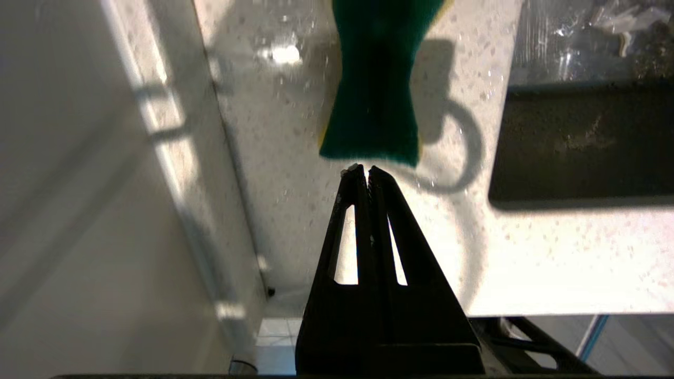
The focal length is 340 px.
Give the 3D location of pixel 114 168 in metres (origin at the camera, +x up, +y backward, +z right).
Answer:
(0.010, -0.124, -0.080)

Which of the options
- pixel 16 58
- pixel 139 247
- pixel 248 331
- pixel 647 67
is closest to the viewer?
pixel 16 58

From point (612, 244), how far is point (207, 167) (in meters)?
0.272

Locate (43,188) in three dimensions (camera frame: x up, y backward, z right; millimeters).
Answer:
(2, -97, -83)

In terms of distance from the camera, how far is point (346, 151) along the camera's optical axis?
182 millimetres

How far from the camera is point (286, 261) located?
247 mm

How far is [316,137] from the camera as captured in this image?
0.641 feet

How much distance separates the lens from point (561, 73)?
373mm

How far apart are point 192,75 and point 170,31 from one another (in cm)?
2.1

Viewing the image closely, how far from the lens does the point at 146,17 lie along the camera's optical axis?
0.419 feet

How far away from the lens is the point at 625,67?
0.368 meters

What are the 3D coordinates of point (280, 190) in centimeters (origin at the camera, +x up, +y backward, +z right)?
(0.3, -21.4, -3.4)

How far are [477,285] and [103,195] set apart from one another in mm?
244

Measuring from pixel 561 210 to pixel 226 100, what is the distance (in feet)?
0.727

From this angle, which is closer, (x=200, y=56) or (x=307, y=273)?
(x=200, y=56)

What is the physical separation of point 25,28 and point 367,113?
12.6 centimetres

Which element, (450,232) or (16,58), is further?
(450,232)

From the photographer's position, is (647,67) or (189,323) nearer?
(189,323)

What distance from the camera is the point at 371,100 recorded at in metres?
0.167

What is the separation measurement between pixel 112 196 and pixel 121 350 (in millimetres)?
57

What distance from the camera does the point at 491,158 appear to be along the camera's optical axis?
20.6cm

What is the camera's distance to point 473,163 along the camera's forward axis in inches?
8.15

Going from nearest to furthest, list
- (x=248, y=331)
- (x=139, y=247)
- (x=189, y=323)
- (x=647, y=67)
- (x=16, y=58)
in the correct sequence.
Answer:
(x=16, y=58) < (x=139, y=247) < (x=189, y=323) < (x=248, y=331) < (x=647, y=67)
